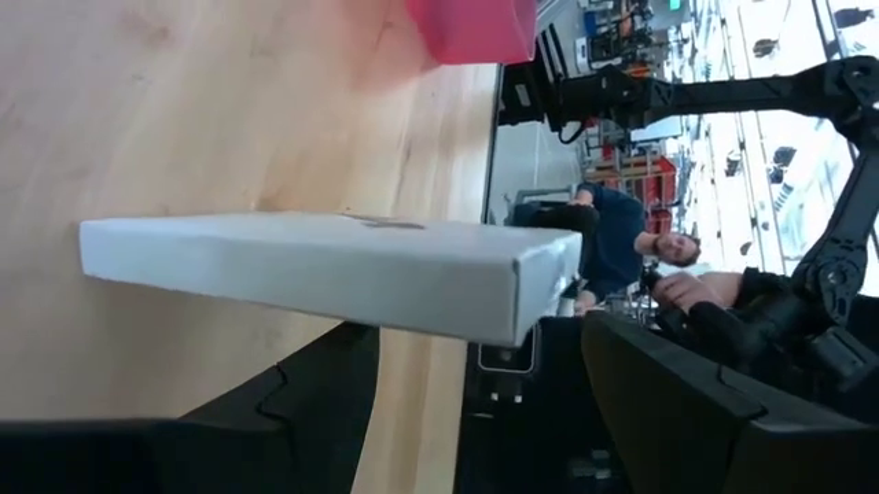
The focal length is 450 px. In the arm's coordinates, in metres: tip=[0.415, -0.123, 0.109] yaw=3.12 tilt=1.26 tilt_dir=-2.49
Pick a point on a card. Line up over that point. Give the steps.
Card: pixel (331, 275)
Spot straight below the gripper: (193, 341)
Offset right in the picture ≈ -0.037 m (measured parallel to the ground, though from here the point appears right of the landing spot)
Offset up in the picture ≈ 0.007 m
Picture right, in the arm's axes = (cos(yaw), sin(yaw)) = (cos(3.12), sin(3.12)) = (-1.000, 0.022)
Picture up, in the arm's axes = (-sin(yaw), cos(yaw)) = (-0.022, -1.000)
Move = offset right · picture right + offset up · picture up = -0.037 · (-1.000, 0.022) + 0.007 · (-0.022, -1.000) = (0.037, -0.008) m
New position = tip + move = (0.415, -0.123) + (0.037, -0.008) = (0.452, -0.131) m
Distance to move = √(0.037² + (-0.008)²) = 0.038 m
Lined up before the move (within 0.02 m)? 0.038 ≥ 0.02, so no
